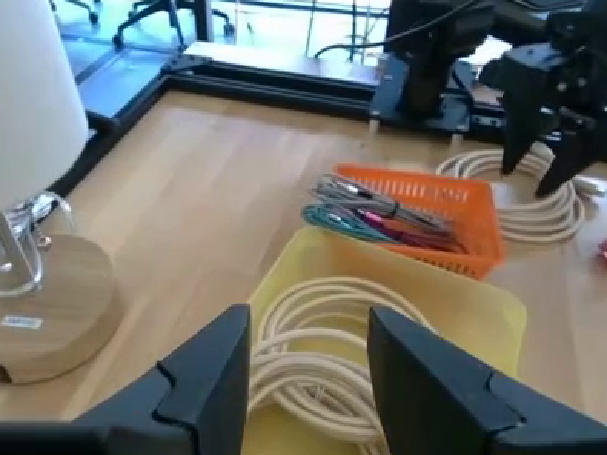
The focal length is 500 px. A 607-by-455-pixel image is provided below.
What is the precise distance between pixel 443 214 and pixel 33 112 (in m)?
0.387

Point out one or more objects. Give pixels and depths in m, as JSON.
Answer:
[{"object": "yellow tray", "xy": [441, 300], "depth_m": 0.405}]

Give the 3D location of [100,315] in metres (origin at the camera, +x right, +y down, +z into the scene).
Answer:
(-0.164, 0.071, 0.387)

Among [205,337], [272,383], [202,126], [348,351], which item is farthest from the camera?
[202,126]

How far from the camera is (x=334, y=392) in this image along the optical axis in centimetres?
33.2

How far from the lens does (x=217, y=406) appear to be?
2.70 inches

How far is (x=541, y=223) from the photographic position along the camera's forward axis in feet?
1.824

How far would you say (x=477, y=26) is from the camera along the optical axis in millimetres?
589

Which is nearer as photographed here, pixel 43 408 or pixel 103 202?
pixel 43 408

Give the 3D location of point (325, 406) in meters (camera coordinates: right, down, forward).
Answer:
(0.014, 0.120, 0.332)

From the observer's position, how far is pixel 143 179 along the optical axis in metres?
0.574

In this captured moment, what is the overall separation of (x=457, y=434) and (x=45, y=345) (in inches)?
14.62

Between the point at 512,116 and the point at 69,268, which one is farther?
the point at 512,116

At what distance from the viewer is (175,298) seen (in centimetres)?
44.5

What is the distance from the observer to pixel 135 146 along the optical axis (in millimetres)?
621

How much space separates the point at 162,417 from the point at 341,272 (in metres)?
0.375

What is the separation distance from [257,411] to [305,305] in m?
0.087

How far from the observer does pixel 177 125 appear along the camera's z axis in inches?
26.17
